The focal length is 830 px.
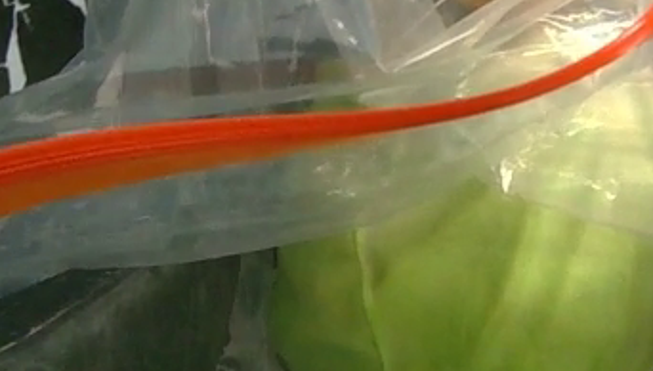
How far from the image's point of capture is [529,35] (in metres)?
0.117

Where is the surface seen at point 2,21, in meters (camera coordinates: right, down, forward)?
(-0.051, -0.026, 0.142)

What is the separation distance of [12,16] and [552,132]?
89 millimetres

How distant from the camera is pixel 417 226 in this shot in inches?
4.93

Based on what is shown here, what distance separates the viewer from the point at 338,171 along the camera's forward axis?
0.120 meters

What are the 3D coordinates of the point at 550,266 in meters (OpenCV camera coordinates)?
(0.034, 0.012, 0.122)

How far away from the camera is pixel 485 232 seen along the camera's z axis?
0.123m

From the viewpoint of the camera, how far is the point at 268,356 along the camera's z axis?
7.05 inches

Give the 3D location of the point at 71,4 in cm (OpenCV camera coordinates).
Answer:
(-4.3, -3.1, 14.9)

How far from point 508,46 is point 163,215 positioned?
0.055 meters

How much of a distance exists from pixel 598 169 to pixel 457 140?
2.1 centimetres

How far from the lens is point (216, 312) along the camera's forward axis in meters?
0.146

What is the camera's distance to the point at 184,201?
0.124 meters

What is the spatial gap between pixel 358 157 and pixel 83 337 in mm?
42

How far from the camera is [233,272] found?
156 mm

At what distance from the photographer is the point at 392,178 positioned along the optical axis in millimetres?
119
